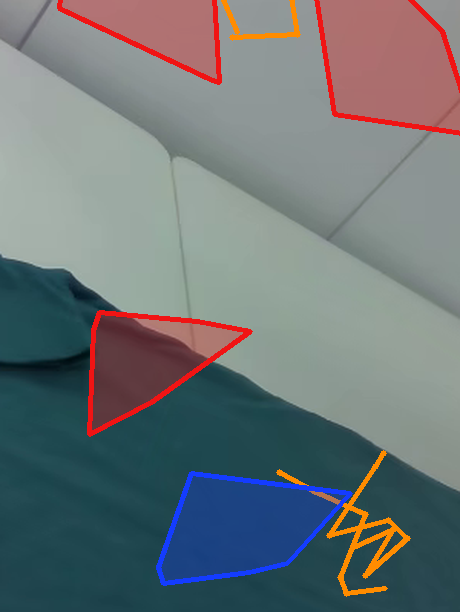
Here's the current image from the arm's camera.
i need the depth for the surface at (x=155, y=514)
0.502 m
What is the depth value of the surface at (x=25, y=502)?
0.449 m
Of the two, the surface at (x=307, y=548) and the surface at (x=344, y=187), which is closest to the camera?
the surface at (x=307, y=548)
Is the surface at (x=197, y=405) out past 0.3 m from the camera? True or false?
true
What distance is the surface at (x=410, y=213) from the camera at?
1.043 m
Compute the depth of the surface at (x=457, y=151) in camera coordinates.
0.992 m
